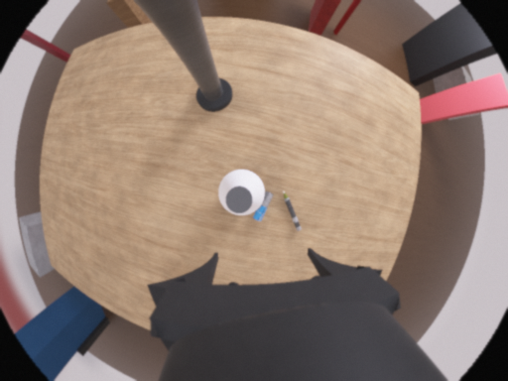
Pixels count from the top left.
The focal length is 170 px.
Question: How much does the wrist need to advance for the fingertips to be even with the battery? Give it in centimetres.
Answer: 27.3 centimeters in the pointing direction.

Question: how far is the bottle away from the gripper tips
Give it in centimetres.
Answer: Something like 8.4 centimeters.

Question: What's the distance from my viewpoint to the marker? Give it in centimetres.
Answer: I'd say 40.6 centimeters.

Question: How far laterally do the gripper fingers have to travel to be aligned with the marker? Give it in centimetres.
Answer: Something like 9.5 centimeters right.

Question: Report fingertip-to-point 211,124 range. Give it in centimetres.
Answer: Looks like 35.7 centimeters.

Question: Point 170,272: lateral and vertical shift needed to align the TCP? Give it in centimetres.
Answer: Jog 24.2 centimeters left and 23.4 centimeters down.

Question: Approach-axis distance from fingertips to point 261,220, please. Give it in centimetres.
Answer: That'd be 29.3 centimeters.

